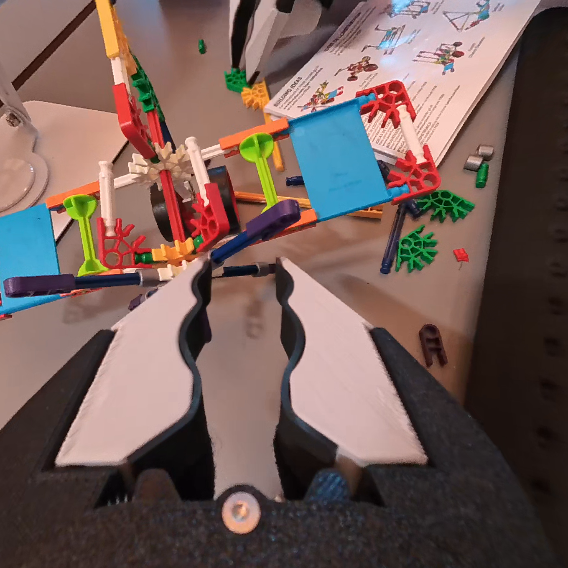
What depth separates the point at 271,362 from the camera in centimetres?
20.7

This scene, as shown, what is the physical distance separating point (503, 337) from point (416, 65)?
0.753ft

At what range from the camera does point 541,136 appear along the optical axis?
9.60 inches

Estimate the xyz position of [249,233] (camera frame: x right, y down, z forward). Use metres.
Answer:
(-0.015, -0.020, 0.134)

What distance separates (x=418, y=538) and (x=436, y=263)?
20.2 cm

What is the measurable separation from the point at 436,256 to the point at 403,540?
207 millimetres

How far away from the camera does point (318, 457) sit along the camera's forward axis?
0.07m

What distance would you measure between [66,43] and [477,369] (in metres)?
0.55

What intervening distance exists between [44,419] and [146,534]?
36 millimetres

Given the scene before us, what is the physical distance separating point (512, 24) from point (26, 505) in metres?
0.41

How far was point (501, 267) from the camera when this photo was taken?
20.8 centimetres

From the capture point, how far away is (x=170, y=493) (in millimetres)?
53

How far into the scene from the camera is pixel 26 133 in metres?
0.32

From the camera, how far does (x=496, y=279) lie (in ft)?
0.68

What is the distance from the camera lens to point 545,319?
7.40 inches

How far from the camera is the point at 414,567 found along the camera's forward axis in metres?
0.05

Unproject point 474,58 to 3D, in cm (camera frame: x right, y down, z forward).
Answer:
(14.4, -17.3, 28.5)

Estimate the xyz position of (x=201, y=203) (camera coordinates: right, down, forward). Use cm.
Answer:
(-3.9, -3.6, 15.1)
